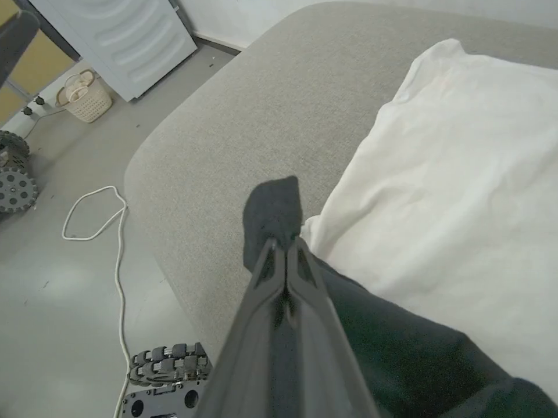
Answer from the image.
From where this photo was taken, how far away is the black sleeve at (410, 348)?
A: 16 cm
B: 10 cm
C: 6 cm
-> A
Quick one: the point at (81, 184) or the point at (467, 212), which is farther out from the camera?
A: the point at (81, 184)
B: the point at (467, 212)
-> A
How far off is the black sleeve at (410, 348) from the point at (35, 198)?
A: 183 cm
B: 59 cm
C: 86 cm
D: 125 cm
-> A
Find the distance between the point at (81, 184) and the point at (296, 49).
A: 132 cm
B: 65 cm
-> A
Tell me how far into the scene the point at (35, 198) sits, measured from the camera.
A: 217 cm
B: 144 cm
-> B
